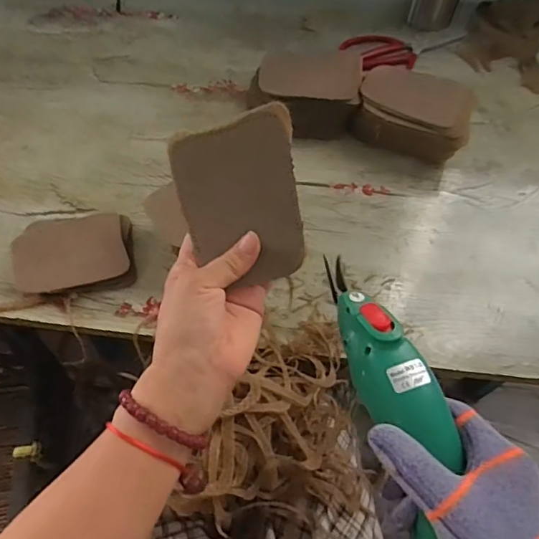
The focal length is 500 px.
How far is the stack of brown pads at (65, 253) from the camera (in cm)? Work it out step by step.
Opposite edges: (11, 259), (132, 248)
Physical size ≈ 12.9 cm
Size in pixels = √((132 - 11)² + (259 - 248)²) = 121 px
Depth = focal length × physical size / size in pixels = 500 × 12.9 / 121 = 53.3 cm
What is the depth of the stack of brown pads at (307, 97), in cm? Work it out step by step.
Opposite edges: (246, 96), (359, 96)
Physical size ≈ 14.3 cm
Size in pixels = 359 - 246 = 113 px
Depth = focal length × physical size / size in pixels = 500 × 14.3 / 113 = 63.3 cm
